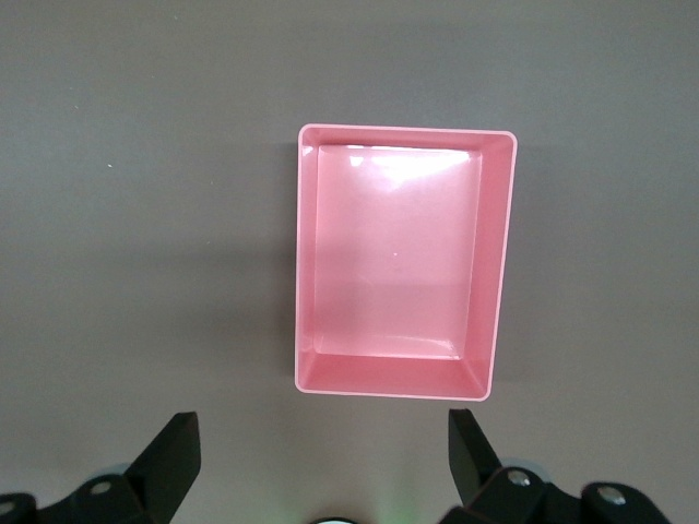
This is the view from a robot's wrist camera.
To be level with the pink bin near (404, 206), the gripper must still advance 425 mm.
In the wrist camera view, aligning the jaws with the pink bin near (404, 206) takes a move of 86 mm right and 89 mm up.
